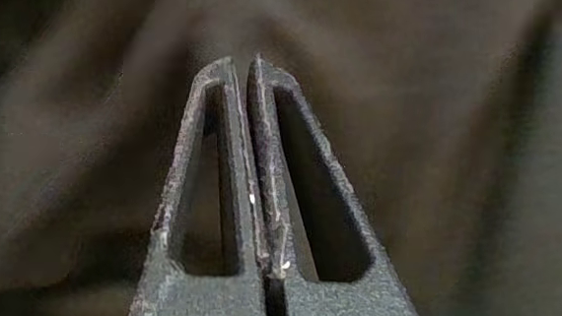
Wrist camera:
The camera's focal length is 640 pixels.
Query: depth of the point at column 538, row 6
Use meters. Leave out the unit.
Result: 0.134
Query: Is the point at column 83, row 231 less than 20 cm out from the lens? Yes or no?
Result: Yes.
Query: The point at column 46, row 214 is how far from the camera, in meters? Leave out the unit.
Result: 0.118
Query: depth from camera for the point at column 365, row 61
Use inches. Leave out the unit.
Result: 5.2
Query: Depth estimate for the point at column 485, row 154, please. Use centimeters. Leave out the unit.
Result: 13.9
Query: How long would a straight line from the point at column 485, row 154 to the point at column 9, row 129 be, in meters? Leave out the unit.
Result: 0.098
